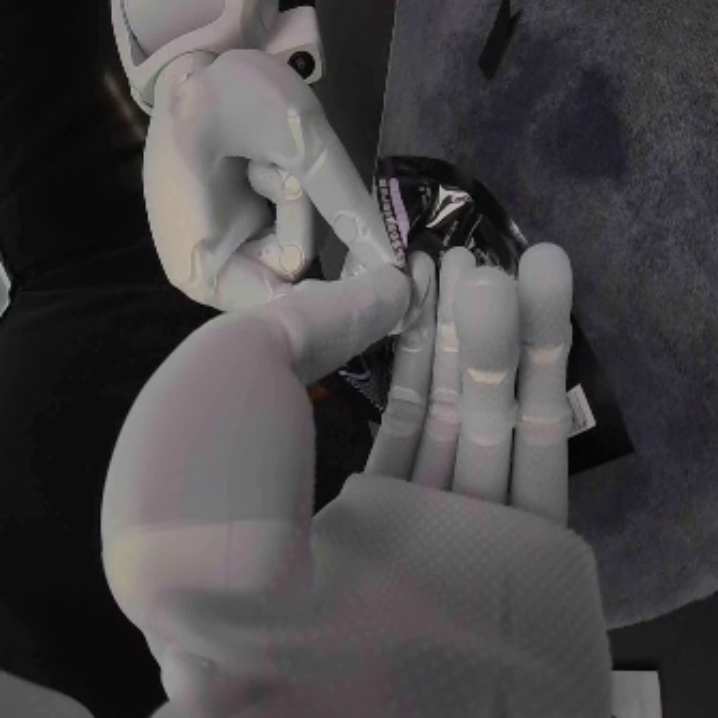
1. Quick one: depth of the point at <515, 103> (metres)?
0.099
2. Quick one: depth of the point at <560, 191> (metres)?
0.091
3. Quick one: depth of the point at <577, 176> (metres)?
0.082
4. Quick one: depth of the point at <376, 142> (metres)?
0.250
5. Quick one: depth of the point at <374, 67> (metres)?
0.220
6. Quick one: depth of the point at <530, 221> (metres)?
0.109
